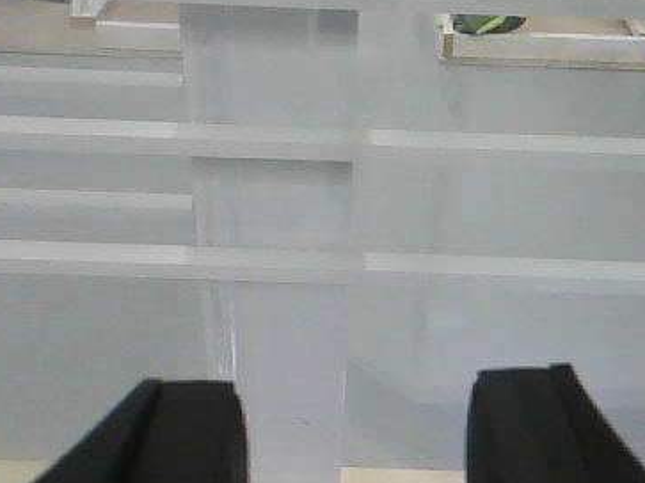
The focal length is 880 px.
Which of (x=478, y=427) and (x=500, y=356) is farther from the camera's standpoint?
(x=500, y=356)

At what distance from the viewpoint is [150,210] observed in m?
0.434

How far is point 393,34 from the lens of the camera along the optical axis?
36.9 cm

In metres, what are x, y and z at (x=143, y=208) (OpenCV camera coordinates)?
(-0.088, -0.016, 0.436)

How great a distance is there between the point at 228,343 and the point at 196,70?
0.485 ft

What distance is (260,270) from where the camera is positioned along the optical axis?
1.377 feet

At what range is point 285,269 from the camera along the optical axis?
418 millimetres

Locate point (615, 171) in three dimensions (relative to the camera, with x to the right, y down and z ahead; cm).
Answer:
(12.7, -3.0, 37.6)

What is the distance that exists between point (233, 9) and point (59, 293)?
20.0 centimetres

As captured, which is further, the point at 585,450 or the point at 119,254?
the point at 119,254

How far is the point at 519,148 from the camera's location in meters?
0.374

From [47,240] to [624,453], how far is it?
0.373 m

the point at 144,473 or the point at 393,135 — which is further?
the point at 393,135

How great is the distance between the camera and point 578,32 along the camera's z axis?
13.39 inches

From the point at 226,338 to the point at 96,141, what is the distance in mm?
130

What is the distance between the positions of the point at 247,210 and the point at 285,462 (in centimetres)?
19.6

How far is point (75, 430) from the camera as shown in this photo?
1.902ft

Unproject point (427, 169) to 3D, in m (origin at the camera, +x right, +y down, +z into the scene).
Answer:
(0.047, -0.032, 0.392)

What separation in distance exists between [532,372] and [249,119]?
29.7cm

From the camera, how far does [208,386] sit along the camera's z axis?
0.377ft

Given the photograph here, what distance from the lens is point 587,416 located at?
0.105 meters
